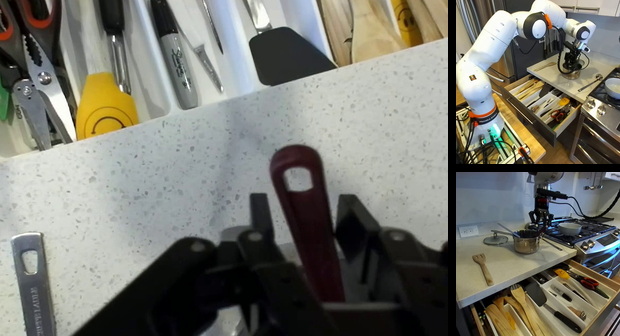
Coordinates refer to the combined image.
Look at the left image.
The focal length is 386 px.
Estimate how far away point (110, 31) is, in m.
0.431
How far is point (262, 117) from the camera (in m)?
0.310
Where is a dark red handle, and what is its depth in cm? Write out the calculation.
Pixel: (311, 223)
Opposite edges: (289, 228), (331, 221)
Apparent span = sqrt((331 - 289)**2 + (228 - 221)**2) = 43 px
Actual span ~ 1.8 cm
Depth = focal length * actual span / apparent span = 386 * 1.8 / 43 = 16.2 cm
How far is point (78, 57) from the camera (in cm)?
40.8
